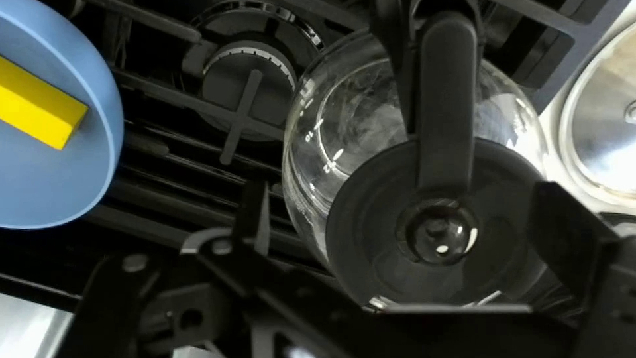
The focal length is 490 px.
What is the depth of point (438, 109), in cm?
17.7
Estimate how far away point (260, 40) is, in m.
0.380
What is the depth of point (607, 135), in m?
0.378
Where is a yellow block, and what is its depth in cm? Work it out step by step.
Location: (14, 95)
Edge pixels: (0, 119), (27, 72)
Apparent size = sqrt((27 - 0)^2 + (119 - 72)^2) = 54 px
Real size ≈ 3.6 cm
Distance = focal length * real size / apparent size = 490 * 3.6 / 54 = 32.7 cm
